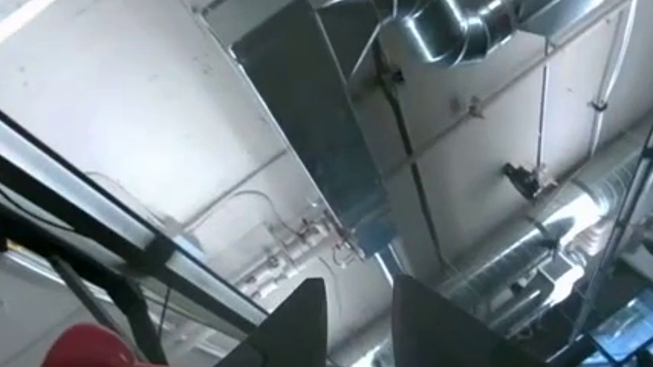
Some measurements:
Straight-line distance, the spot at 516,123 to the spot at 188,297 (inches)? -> approx 86.4 inches
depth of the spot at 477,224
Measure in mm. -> Approximately 3478 millimeters.
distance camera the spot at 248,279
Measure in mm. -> The spot at 248,279 sits about 2574 millimeters away.
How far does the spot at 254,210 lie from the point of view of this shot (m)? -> Looks like 2.312 meters.
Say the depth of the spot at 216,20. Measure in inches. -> It's roughly 62.6 inches from the lens.
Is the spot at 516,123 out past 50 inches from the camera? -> Yes
